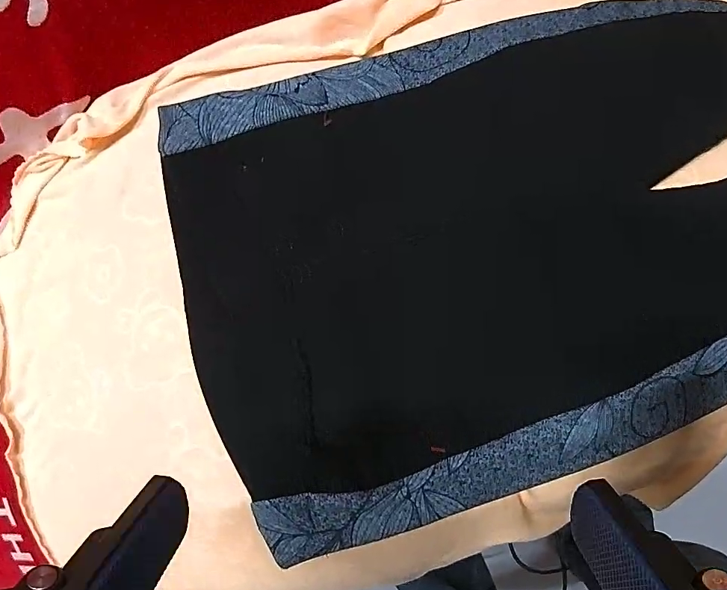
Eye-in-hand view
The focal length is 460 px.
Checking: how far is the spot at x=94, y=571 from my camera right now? From the viewpoint of this photo, the spot at x=94, y=571 is 0.065 m away.
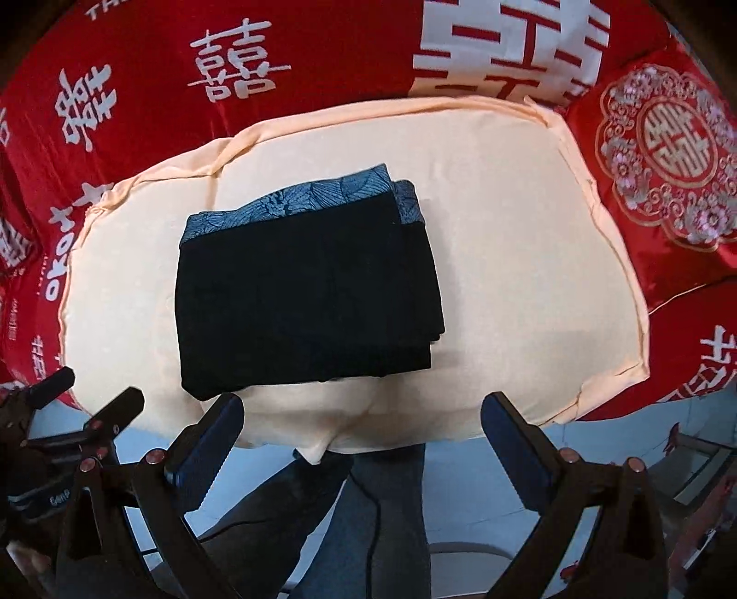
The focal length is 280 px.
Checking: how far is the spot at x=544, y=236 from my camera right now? From the viewpoint of this photo, the spot at x=544, y=236 is 0.305 m away.
